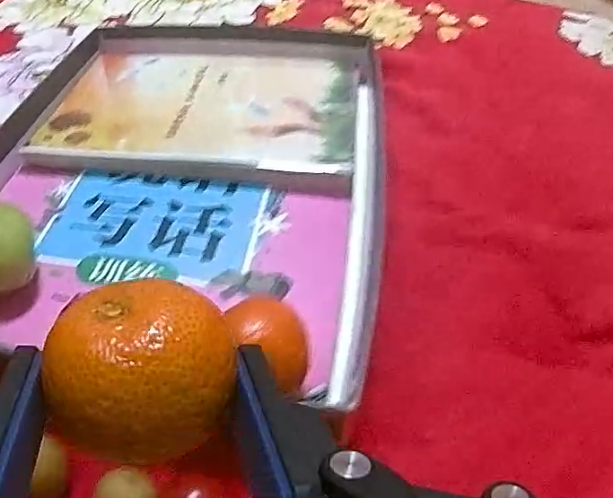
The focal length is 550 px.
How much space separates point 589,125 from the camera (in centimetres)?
33.9

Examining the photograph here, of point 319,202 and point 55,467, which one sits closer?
point 55,467

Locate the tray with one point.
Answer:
(363, 219)

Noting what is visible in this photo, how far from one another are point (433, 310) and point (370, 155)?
0.10m

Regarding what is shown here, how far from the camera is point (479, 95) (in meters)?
0.36

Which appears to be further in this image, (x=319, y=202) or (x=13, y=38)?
(x=13, y=38)

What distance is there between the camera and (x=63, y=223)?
0.28 meters

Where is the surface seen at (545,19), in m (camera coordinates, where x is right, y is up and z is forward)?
(0.237, 0.201, 0.450)

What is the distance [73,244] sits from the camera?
26.6cm

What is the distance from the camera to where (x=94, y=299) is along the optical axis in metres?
0.11

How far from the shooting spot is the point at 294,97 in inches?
14.11

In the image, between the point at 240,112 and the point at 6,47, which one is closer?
the point at 240,112

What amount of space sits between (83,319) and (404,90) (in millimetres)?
321

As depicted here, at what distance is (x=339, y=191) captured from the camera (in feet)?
0.99

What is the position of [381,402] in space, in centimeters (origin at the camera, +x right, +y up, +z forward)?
(3.2, -6.0, 21.5)

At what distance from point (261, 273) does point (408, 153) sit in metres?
0.12

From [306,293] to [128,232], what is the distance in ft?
0.32

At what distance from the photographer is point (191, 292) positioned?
0.11m
